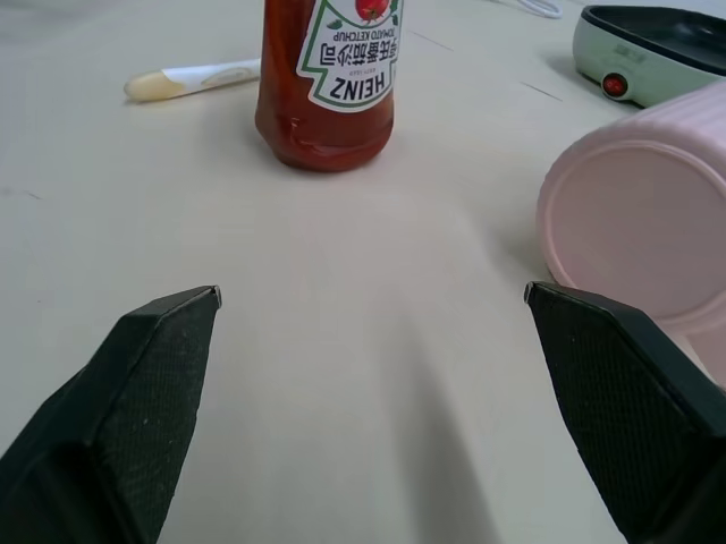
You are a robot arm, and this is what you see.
Tell me the distance from the viewpoint to the point at [588, 104]. Reply in plain English.
=> About 35.6 centimetres.
Tell me the distance from the viewpoint to the point at [633, 94]. Reply in plain English.
=> About 36.0 centimetres.
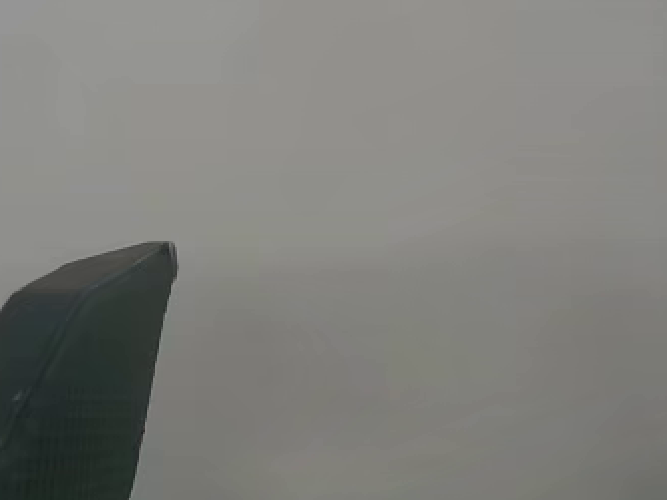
Tell me the distance from the viewpoint to the point at [19, 326]. Reply in plain English.
=> About 7.3 centimetres.
Tell me the distance from the viewpoint to the point at [29, 326]. Reply in plain English.
=> About 7.2 centimetres.
